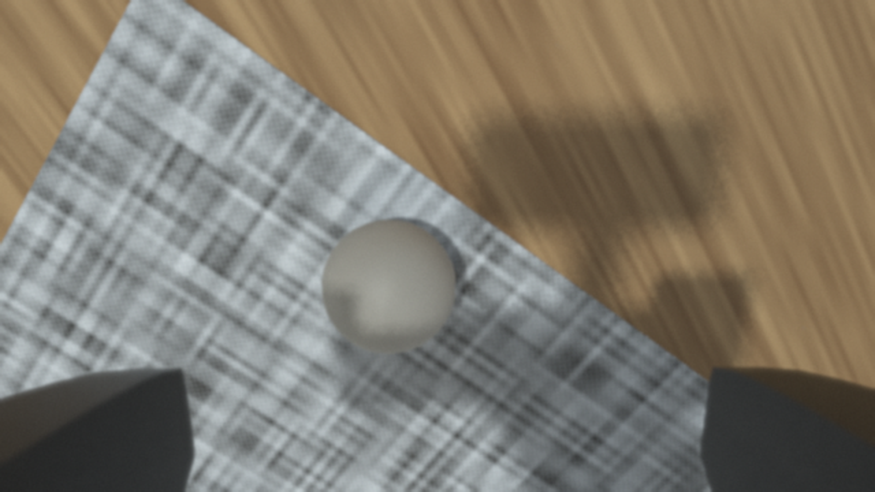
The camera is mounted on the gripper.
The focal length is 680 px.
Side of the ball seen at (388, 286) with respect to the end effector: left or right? Left.
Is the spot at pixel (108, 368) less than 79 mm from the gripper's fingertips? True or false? False.
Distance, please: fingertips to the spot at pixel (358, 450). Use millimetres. 138 mm.
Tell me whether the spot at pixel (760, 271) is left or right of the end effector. Right.
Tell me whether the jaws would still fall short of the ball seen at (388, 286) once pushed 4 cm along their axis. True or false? True.
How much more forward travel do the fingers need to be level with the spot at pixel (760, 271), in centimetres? 10.1 cm.
